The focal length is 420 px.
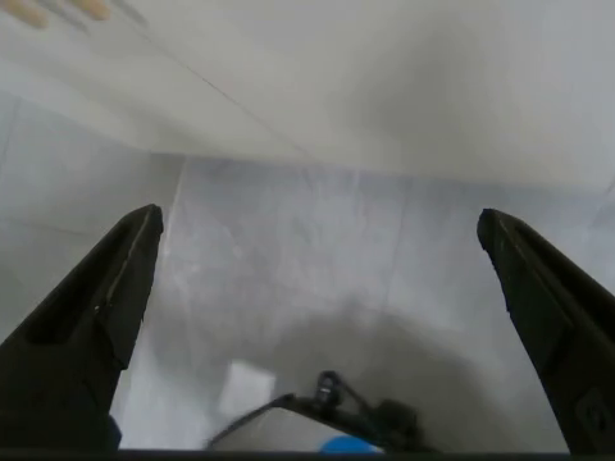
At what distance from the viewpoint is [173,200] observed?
0.985m

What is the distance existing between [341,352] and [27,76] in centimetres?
64.9

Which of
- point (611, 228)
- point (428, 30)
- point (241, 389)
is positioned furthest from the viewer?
point (241, 389)

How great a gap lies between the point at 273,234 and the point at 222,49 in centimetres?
56.0

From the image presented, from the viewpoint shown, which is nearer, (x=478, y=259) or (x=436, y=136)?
(x=436, y=136)

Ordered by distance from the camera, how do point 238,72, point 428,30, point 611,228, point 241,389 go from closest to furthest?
point 428,30
point 238,72
point 611,228
point 241,389

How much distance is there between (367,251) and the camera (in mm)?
787

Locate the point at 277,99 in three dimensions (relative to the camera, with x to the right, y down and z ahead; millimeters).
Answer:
(-31, -135, 428)

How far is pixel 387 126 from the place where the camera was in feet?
1.447

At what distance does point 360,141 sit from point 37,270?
0.643 m

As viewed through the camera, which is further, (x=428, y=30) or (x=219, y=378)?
(x=219, y=378)

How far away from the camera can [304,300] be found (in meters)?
0.833

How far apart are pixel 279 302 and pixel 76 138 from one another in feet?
1.656

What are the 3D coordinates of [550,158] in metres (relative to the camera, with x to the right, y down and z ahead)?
(0.254, -0.076, 0.443)

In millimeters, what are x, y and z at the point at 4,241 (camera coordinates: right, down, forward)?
(-522, 19, 694)

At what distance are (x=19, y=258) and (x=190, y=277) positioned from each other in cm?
35.3

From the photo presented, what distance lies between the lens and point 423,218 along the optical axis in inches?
29.42

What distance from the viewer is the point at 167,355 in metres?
0.986

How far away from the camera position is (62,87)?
0.508 metres

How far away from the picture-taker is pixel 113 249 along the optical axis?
104mm

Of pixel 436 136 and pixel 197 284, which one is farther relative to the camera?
pixel 197 284

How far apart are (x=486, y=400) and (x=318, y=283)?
34.7 centimetres

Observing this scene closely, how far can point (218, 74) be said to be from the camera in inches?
15.68
